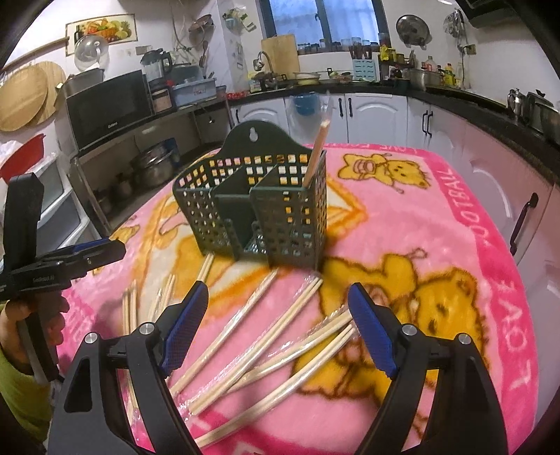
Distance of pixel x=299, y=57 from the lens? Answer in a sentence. Pixel x=299, y=57 appears at a camera distance of 143.0 cm.
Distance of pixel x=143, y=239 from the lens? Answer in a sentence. Pixel x=143, y=239 appears at a camera distance of 36.9 cm.
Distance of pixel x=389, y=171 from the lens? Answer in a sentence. Pixel x=389, y=171 appears at a camera distance of 41.5 cm.
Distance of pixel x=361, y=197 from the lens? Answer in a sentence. Pixel x=361, y=197 appears at a camera distance of 34.9 cm.
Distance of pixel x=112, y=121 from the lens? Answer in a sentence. Pixel x=112, y=121 appears at a camera distance of 62.0 cm.
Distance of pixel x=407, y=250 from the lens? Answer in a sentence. Pixel x=407, y=250 appears at a camera distance of 23.7 cm.
